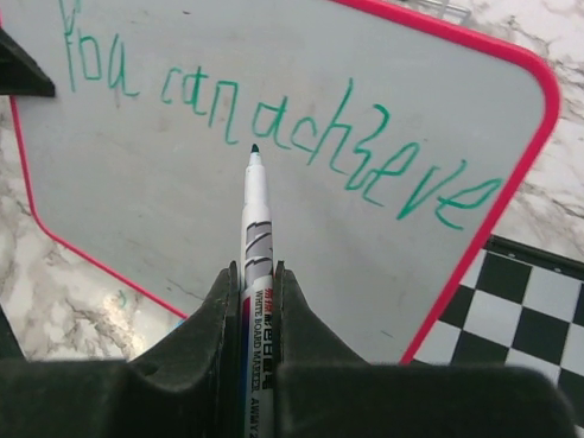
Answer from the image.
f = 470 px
depth from camera for pixel (525, 383)
Report lengths in millimeters. Just the number.
35
Pick the farther one: pixel (40, 200) or pixel (416, 317).
pixel (40, 200)
Find the depth of pixel (6, 281). Report lengths in millimeters. Just the number.
485
Pixel (429, 427) and pixel (0, 248): which one is nearer to the camera?
pixel (429, 427)
how far is pixel (525, 383) from pixel (40, 200) in real life
Report lengths in millimeters. Just the number.
435
Along the viewing direction, how far away is pixel (106, 304) (millimeters)? Just the number.
453
Give me the direct distance from pixel (6, 281) to pixel (416, 317). Report lengths in millimeters. Just the number.
431
